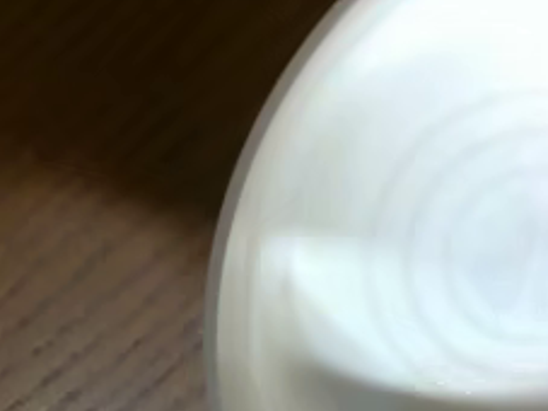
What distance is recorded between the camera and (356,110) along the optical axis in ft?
0.432

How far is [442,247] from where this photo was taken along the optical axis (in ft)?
0.461

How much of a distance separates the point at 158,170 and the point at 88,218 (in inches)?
0.61

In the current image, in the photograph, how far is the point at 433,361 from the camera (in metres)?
0.146

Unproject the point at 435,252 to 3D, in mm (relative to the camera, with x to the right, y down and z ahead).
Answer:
(26, 8, 141)

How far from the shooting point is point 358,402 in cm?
14.3

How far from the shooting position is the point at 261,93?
0.457 feet

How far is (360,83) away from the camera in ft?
0.429

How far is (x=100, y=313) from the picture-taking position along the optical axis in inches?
5.56

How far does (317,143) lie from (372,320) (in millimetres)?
33

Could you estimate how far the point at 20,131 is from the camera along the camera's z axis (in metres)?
0.134

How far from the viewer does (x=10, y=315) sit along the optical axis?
0.139 meters

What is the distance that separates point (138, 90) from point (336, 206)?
39 mm

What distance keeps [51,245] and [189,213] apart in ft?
0.084

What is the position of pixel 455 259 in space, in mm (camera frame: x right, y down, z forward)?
(29, 9, 142)

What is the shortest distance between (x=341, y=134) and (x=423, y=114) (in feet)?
0.044

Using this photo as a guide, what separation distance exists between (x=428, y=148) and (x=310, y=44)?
0.025 m

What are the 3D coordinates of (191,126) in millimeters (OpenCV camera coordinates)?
(-15, -14, 138)
